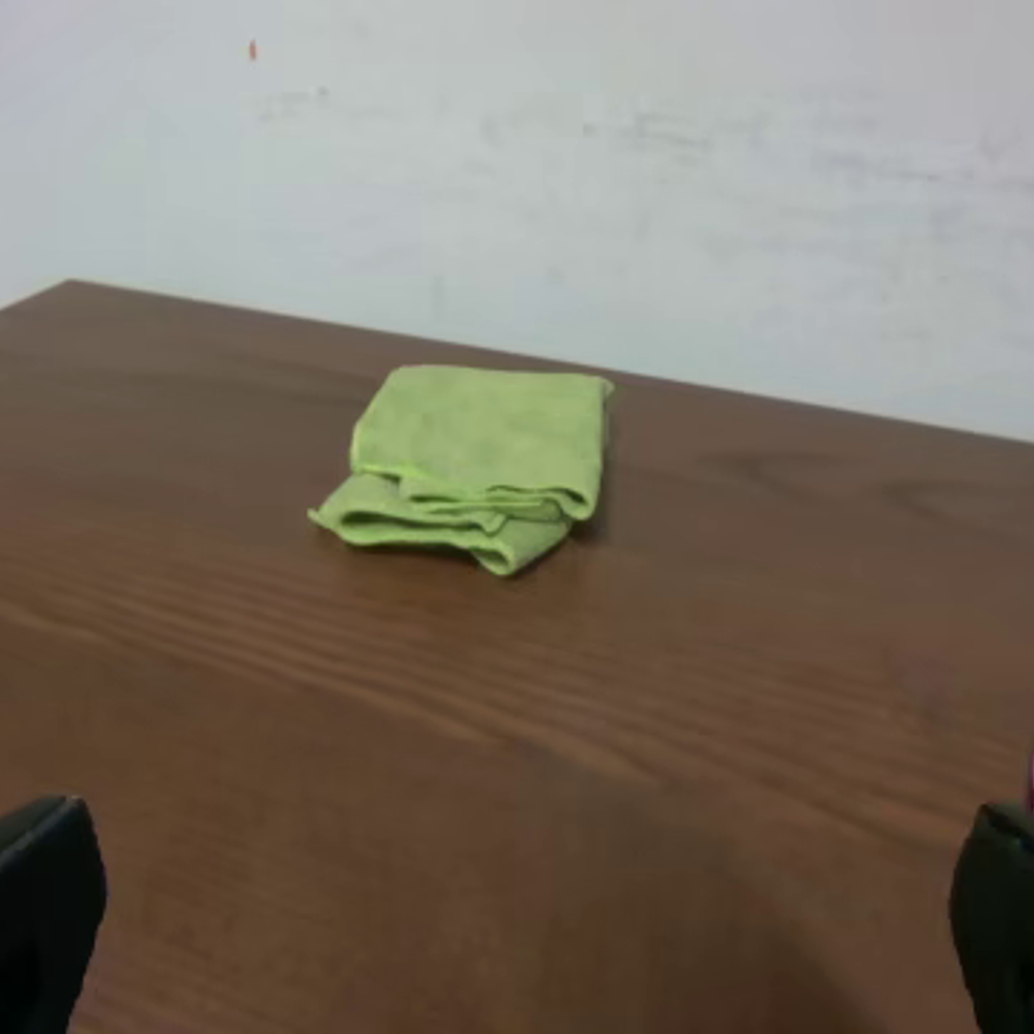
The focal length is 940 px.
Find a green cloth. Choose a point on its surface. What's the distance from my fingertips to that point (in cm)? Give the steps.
Where the fingertips would meet: at (513, 848), depth ≈ 9.5 cm
Green cloth: at (478, 440), depth ≈ 45.1 cm
Ahead = object depth − fingertip depth = 45.1 − 9.5 = 35.6 cm
Right of the fingertips ≈ -2.0 cm
Down from the fingertips ≈ -7.1 cm
Total distance = √(ahead² + right² + down²) = √(35.6² + (-2.0)² + (-7.1)²) = 36.4 cm
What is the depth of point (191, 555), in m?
0.423
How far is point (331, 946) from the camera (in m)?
0.267
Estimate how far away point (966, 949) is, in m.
0.094
